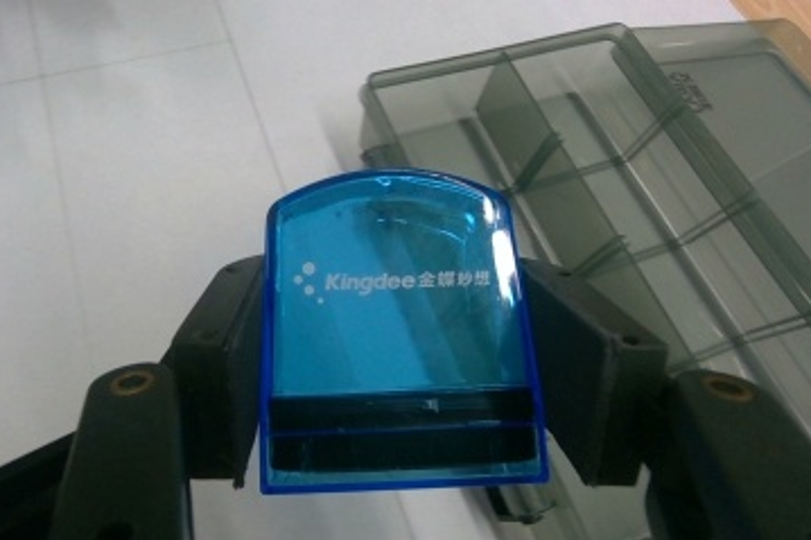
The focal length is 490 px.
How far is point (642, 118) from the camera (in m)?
0.23
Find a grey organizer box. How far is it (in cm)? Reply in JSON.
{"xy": [644, 132], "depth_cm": 22.9}
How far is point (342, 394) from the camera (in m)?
0.07
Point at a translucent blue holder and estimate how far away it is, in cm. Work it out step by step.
Position in the image: (403, 392)
Endpoints: (394, 169), (404, 485)
Size in the image = sqrt((404 - 394)^2 + (485 - 169)^2) = 316 px
Actual size ≈ 5.1 cm
Depth = focal length * actual size / size in the image = 490 * 5.1 / 316 = 7.9 cm
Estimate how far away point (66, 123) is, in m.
0.23
